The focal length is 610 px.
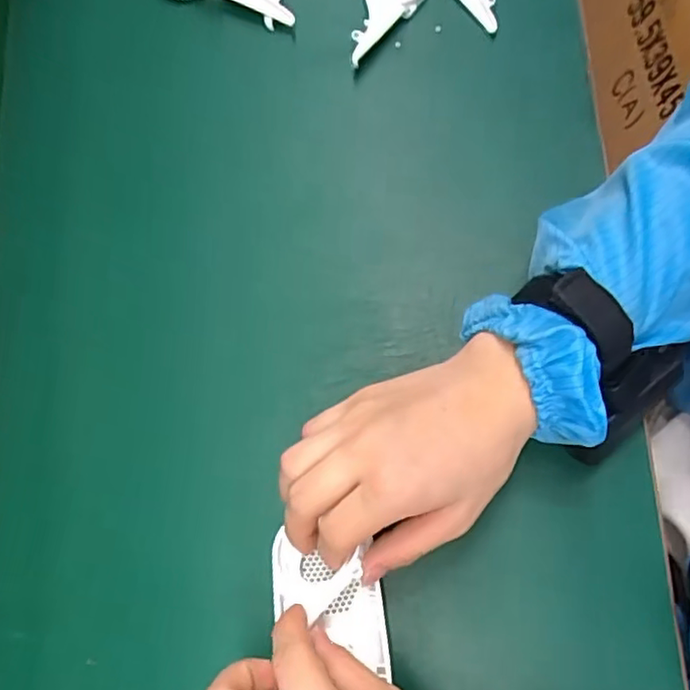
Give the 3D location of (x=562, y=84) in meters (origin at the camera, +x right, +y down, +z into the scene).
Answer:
(0.145, -0.166, 0.414)

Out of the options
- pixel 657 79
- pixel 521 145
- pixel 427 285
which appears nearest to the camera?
pixel 427 285

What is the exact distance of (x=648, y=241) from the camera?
0.297 metres

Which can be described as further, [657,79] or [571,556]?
[657,79]

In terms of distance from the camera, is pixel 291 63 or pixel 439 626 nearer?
pixel 439 626

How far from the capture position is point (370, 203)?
40.9cm

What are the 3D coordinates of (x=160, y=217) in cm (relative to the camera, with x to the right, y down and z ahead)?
(-11.3, -7.6, 41.2)

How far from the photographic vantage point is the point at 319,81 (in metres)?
0.437

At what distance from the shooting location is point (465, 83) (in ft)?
1.420

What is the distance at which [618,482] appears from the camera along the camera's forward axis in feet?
1.046

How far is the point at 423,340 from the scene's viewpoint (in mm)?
364

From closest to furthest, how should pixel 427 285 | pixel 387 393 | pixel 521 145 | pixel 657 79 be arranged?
pixel 387 393 < pixel 427 285 < pixel 521 145 < pixel 657 79

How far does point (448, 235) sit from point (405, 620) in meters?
0.233

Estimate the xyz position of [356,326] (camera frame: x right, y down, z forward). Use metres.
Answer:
(0.009, -0.009, 0.372)

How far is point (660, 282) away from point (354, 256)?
0.179m

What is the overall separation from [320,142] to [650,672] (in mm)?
376

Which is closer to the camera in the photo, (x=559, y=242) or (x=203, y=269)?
(x=559, y=242)

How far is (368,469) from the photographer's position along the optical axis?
26.5 centimetres

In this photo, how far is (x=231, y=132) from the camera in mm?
433

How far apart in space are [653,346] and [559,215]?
8.8 centimetres

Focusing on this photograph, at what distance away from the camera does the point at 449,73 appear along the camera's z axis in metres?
0.433

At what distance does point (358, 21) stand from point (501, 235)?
0.591 feet

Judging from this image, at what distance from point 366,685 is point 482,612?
0.092 m
